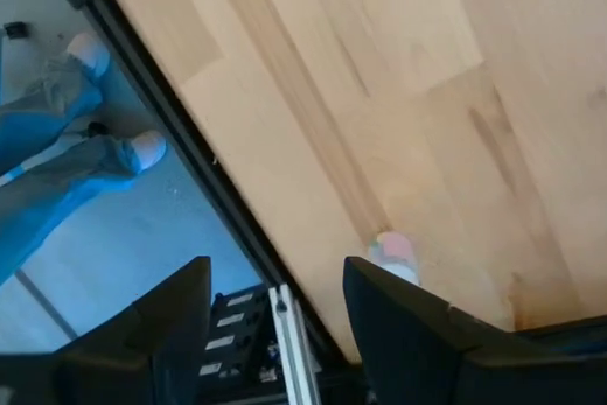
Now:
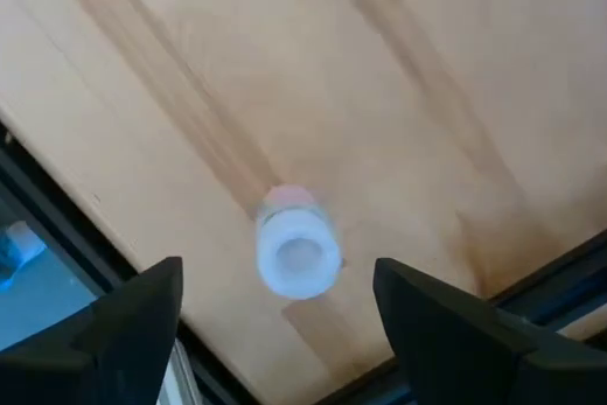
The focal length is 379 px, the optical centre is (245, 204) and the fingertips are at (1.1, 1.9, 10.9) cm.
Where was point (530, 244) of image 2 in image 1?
[565, 304]
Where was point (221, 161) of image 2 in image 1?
[353, 207]
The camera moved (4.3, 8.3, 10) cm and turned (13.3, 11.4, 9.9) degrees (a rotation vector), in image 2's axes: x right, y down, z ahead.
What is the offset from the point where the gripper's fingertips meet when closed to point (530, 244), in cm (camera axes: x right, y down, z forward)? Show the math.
Match in image 1: (565, 304)
Lens distortion: small
Corrected for the turn = (565, 304) rotated by (-13.3, -11.4, -9.9) degrees = (488, 335)
Parallax in y = 335 - 244 = 91 px
Pixels from centre = 335 - 204 = 131 px
Depth = (focal length * move down - pixels from centre * move ahead) / parallax = (379 * 8.3 - 131 * 10) / 91 = (3145.7 - 1310) / 91 = 1835.7 / 91 = 20.2 cm
Right of the camera: about 15.4 cm
Down from the camera: about 2.2 cm
Offset = (right, down, depth) - fingertips = (15.4, 2.2, 20.2) - (1.1, 1.9, 10.9) = (14.3, 0.3, 9.3) cm
Between the fingers? no
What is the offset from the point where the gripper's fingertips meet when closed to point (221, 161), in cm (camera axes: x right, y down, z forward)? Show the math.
Match in image 1: (353, 207)
Lens distortion: small
Corrected for the turn = (353, 207) rotated by (-13.3, -11.4, -9.9) degrees = (283, 283)
Parallax in y = 283 - 161 = 122 px
Pixels from centre = 283 - 204 = 79 px
Depth = (focal length * move down - pixels from centre * move ahead) / parallax = (379 * 8.3 - 79 * 10) / 122 = (3145.7 - 790) / 122 = 2355.7 / 122 = 19.3 cm
Right of the camera = (x - centre x) * depth / focal length = (221 - 245) * 19.3 / 379 = -1.2 cm
Down from the camera = (y - centre y) * depth / focal length = (161 - 204) * 19.3 / 379 = -2.2 cm
Offset = (right, down, depth) - fingertips = (-1.2, -2.2, 19.3) - (1.1, 1.9, 10.9) = (-2.3, -4.1, 8.4) cm
Between the fingers? no
